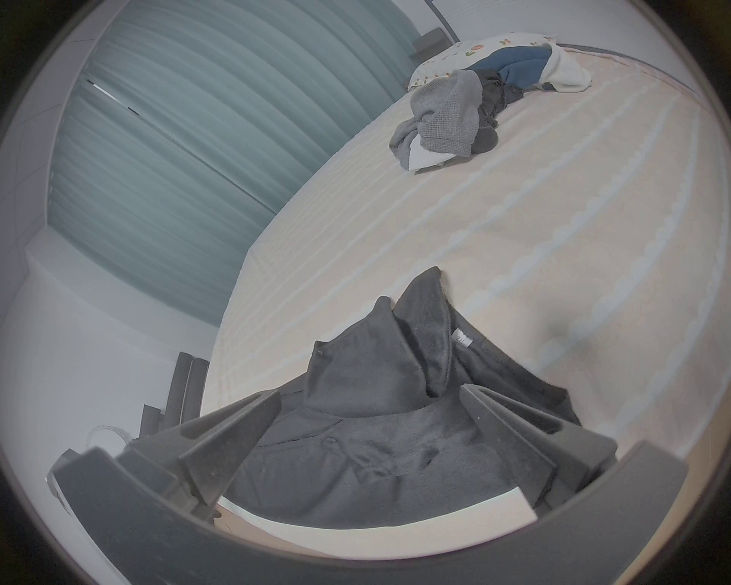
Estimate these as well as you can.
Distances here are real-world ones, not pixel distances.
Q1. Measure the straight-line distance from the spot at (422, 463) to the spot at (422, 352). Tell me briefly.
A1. Approximately 96 mm.

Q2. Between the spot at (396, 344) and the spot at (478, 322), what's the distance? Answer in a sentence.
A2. The distance is about 81 mm.

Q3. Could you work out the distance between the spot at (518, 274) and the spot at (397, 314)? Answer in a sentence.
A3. My estimate is 128 mm.

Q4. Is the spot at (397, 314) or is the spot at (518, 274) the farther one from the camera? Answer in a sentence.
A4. The spot at (397, 314) is farther.

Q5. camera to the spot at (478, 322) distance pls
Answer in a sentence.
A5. The depth is 165 mm.

